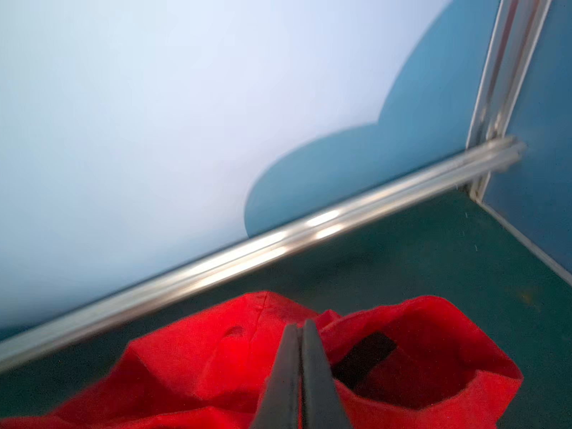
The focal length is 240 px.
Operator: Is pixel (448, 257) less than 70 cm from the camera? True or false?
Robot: true
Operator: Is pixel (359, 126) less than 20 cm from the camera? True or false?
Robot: false
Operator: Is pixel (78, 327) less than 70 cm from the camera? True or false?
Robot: true
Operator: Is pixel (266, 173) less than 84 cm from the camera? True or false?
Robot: true
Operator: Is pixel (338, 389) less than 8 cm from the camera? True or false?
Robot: false
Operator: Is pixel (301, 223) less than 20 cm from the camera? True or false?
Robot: false
